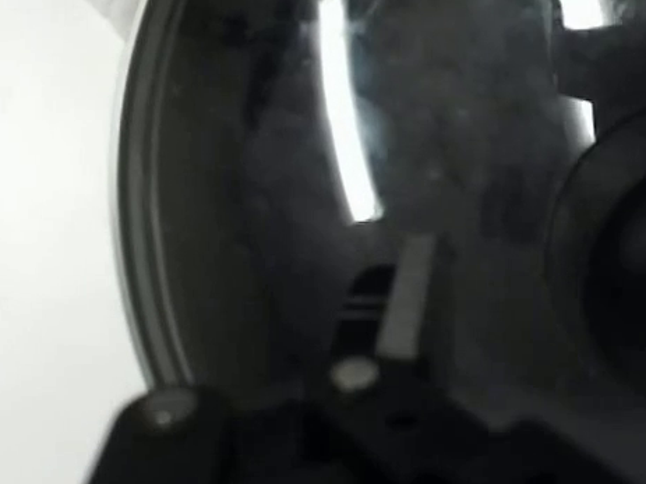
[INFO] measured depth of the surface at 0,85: 36.0 centimeters
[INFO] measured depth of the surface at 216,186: 23.6 centimeters
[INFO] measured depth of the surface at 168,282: 24.1 centimeters
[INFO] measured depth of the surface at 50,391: 38.4 centimeters
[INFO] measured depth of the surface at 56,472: 39.2 centimeters
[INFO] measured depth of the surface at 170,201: 23.7 centimeters
